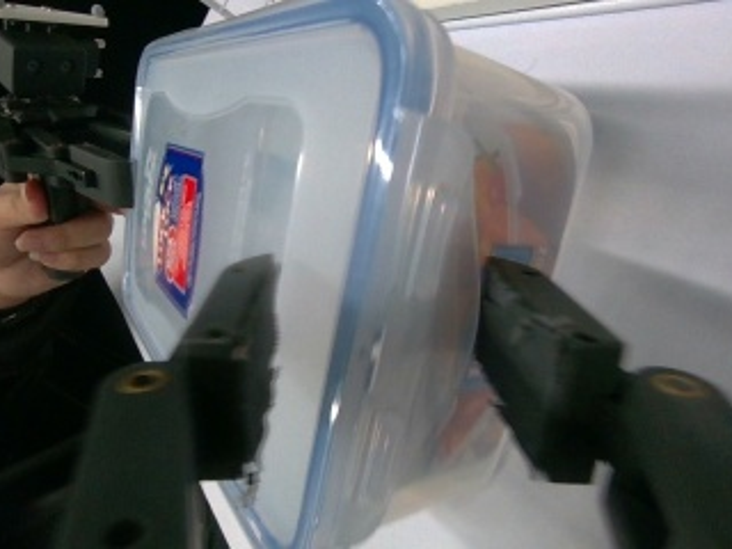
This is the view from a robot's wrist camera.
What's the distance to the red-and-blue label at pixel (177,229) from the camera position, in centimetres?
18.3 centimetres
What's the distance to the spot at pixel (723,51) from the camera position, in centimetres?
14.2 centimetres
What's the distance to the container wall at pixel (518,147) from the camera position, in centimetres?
10.7 centimetres
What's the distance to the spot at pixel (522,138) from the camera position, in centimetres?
10.7 centimetres
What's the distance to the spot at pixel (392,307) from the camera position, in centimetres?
8.3 centimetres
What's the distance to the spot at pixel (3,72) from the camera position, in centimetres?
26.3 centimetres
